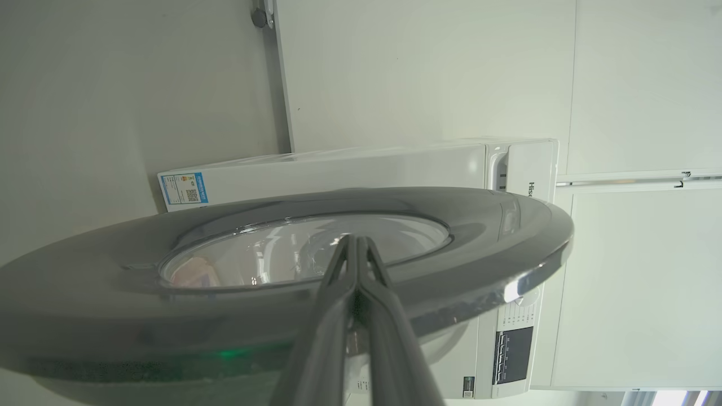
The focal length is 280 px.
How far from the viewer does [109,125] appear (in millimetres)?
538

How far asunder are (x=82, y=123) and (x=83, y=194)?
0.132m

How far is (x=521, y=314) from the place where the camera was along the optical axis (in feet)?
1.591

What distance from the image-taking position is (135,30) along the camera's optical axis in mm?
619

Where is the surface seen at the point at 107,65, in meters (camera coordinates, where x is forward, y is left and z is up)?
(0.543, 0.520, 0.278)

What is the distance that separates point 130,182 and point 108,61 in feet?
0.834

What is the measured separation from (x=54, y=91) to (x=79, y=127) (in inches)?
2.65

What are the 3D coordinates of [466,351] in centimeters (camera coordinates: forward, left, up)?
(52.1, -20.0, -28.5)

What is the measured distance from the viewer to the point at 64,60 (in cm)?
45.8

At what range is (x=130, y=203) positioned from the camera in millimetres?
567

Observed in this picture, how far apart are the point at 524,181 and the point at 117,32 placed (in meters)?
0.861

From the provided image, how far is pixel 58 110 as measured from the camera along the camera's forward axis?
0.446 metres

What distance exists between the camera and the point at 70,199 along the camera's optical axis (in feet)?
1.489

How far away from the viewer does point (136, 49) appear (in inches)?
24.32

